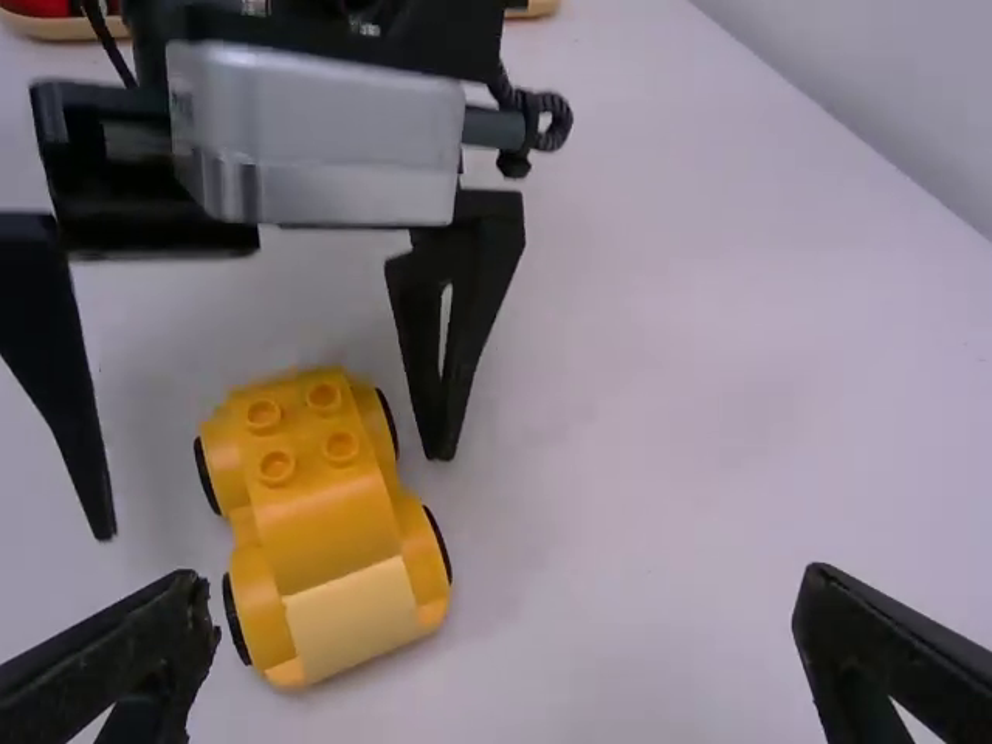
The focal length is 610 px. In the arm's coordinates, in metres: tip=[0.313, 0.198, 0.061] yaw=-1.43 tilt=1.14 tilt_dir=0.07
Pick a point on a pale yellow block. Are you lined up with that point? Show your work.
Pale yellow block: at (352, 619)
Where the gripper would land if lowered straight down: (456, 721)
Offset right in the picture ~ -0.030 m
Offset up in the picture ~ 0.018 m
Picture right, in the arm's axes = (cos(yaw), sin(yaw)) = (cos(-1.43), sin(-1.43)) = (0.140, -0.990)
Picture up, in the arm's axes = (-sin(yaw), cos(yaw)) = (0.990, 0.140)
Move = offset right * picture right + offset up * picture up = -0.030 * (0.140, -0.990) + 0.018 * (0.990, 0.140) = (0.014, 0.032) m
Goal = tip + move = (0.313, 0.198) + (0.014, 0.032) = (0.327, 0.230) m
Distance to move = sqrt(0.014**2 + 0.032**2) = 0.035 m
Lined up (within 0.02 m)? 0.035 >= 0.02, so no
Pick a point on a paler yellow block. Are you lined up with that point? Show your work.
Paler yellow block: at (338, 577)
Where the gripper would land if lowered straight down: (456, 721)
Offset right in the picture ~ -0.034 m
Offset up in the picture ~ 0.026 m
Picture right, in the arm's axes = (cos(yaw), sin(yaw)) = (cos(-1.43), sin(-1.43)) = (0.140, -0.990)
Picture up, in the arm's axes = (-sin(yaw), cos(yaw)) = (0.990, 0.140)
Move = offset right * picture right + offset up * picture up = -0.034 * (0.140, -0.990) + 0.026 * (0.990, 0.140) = (0.021, 0.037) m
Goal = tip + move = (0.313, 0.198) + (0.021, 0.037) = (0.334, 0.235) m
Distance to move = sqrt(0.021**2 + 0.037**2) = 0.043 m
Lined up (within 0.02 m)? 0.043 >= 0.02, so no
